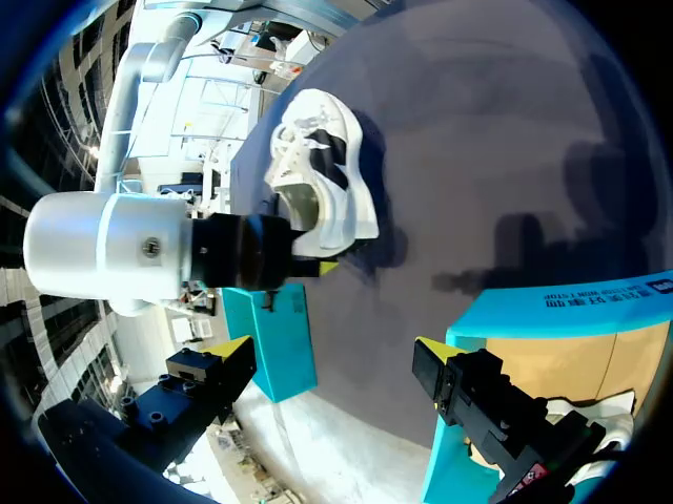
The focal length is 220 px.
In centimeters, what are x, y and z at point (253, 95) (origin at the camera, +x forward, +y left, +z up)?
(255.5, 122.9, 246.8)

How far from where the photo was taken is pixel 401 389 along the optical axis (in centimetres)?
34.4

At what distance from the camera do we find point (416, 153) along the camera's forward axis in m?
0.295

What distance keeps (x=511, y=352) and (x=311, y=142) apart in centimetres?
38.4

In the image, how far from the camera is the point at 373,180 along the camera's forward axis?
363 millimetres

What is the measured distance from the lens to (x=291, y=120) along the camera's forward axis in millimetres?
272

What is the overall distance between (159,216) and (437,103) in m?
0.378

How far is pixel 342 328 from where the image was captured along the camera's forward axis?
1.488 ft

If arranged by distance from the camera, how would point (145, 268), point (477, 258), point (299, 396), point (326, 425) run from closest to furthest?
point (145, 268), point (477, 258), point (326, 425), point (299, 396)

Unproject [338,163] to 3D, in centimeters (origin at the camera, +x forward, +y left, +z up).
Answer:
(27.5, -0.4, 12.4)

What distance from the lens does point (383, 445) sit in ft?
4.431

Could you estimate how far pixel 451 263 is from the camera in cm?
27.4

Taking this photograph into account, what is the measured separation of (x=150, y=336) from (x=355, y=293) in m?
7.331

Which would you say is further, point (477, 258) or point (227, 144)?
point (227, 144)

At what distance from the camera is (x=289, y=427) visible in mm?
2806

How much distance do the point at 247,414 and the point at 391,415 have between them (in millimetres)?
7017

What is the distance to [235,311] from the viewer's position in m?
0.764

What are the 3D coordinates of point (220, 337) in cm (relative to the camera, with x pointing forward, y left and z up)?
(488.7, 292.5, -205.9)

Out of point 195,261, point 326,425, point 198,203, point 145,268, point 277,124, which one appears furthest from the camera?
point 198,203

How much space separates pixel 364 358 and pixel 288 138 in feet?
1.354

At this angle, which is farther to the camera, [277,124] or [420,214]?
[277,124]

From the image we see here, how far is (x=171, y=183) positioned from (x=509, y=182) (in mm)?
5692

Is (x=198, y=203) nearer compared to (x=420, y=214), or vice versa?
(x=420, y=214)
